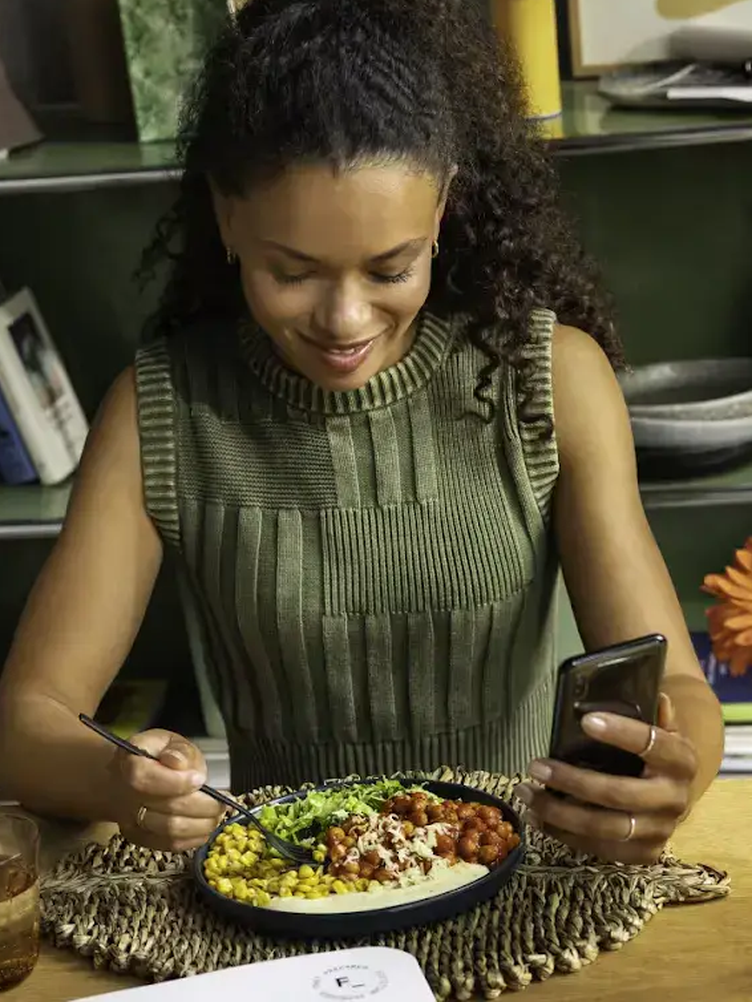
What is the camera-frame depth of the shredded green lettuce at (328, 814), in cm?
132.0
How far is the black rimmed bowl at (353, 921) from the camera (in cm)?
119.5
